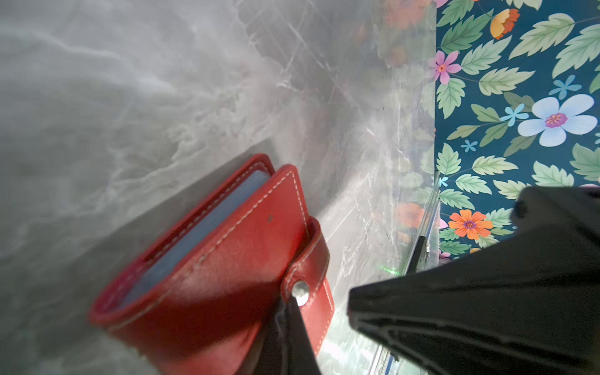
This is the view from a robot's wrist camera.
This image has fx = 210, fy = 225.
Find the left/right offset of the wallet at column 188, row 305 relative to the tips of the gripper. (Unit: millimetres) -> 29 mm left
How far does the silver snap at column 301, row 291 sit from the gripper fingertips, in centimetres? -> 1.1 cm
